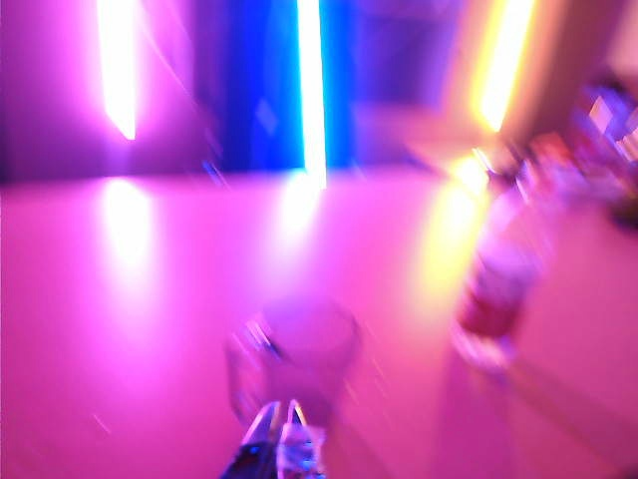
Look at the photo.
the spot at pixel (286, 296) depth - 60.3 centimetres
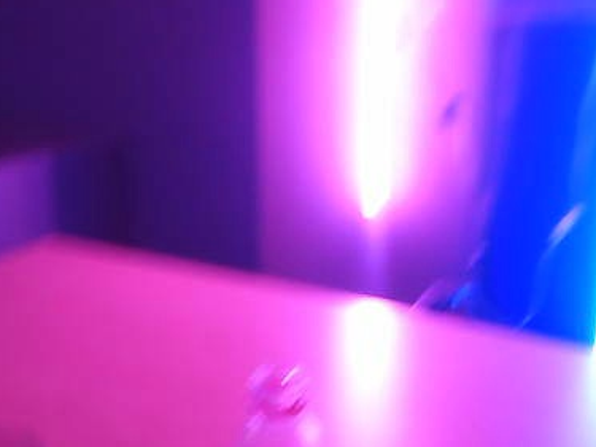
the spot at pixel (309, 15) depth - 158.5 centimetres
